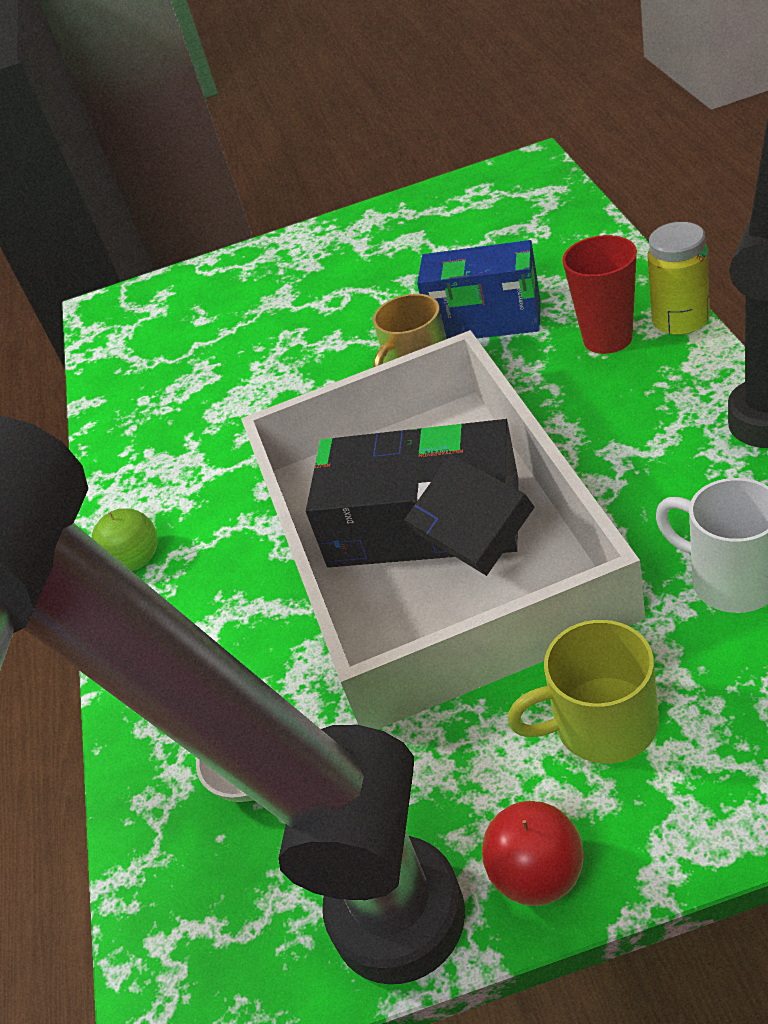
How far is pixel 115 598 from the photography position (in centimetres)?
55.3

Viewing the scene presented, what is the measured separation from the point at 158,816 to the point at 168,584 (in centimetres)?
26.6

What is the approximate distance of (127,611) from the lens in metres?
0.557

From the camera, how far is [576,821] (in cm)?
81.6

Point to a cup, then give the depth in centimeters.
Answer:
[604,291], 113.6 centimeters

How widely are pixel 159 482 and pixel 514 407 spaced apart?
1.363ft

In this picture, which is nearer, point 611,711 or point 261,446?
point 611,711

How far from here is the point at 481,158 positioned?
286.6 cm

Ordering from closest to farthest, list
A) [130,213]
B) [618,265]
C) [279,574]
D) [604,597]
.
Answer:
[604,597] → [279,574] → [618,265] → [130,213]

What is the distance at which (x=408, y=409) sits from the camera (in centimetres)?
118.8

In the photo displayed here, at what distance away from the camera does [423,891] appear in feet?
2.465

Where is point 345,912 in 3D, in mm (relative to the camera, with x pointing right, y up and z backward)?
(-27, -281, -768)

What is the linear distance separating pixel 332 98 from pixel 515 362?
241.6 centimetres

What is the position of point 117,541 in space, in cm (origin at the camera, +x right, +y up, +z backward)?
(-26.3, -2.9, -108.2)

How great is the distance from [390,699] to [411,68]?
9.581 feet

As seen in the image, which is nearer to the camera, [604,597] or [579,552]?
[604,597]

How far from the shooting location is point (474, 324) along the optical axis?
4.142 ft

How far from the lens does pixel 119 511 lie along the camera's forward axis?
110.3cm
